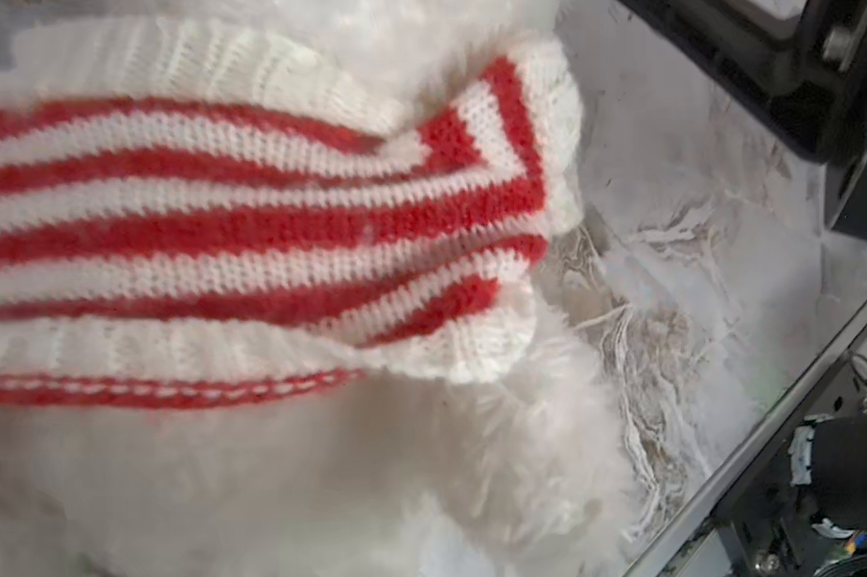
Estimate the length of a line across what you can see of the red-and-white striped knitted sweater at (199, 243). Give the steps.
Physical size ≈ 6.9 cm
Edge pixels: (174, 20), (218, 406)
Apparent size = √((218 - 174)² + (406 - 20)²) = 388 px
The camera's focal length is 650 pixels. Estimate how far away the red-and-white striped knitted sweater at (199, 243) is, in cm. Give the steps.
Distance = focal length × physical size / apparent size = 650 × 6.9 / 388 = 11.6 cm
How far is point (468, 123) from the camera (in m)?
0.13
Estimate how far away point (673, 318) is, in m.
0.37
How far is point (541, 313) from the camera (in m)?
0.13
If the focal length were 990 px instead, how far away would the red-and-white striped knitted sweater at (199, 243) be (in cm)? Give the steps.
Distance = focal length × physical size / apparent size = 990 × 6.9 / 388 = 17.6 cm
